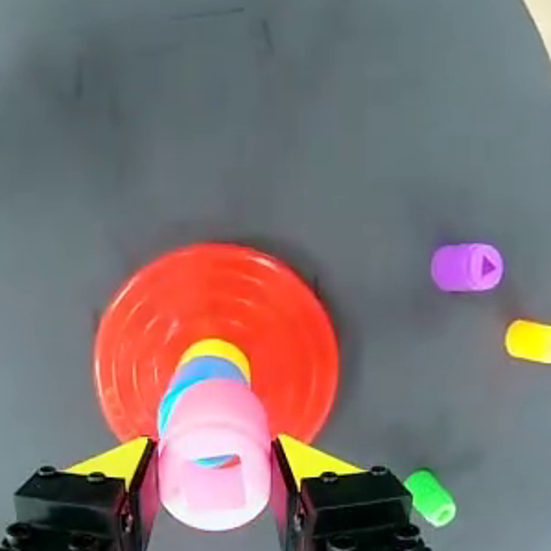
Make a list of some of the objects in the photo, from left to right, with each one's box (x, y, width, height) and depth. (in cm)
- red plate: [94, 243, 245, 199], 24.9 cm
- yellow cup: [177, 337, 74, 44], 23.5 cm
- green cup: [404, 468, 53, 59], 23.6 cm
- purple cup: [431, 243, 72, 50], 22.5 cm

